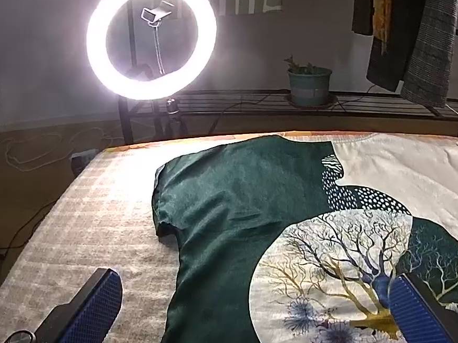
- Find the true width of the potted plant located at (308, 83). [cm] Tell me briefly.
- 13.0 cm wide.
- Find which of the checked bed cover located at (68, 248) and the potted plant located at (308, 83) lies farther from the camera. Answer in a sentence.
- The potted plant is further away.
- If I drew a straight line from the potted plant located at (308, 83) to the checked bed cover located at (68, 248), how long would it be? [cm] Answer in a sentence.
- I get 82.5 cm.
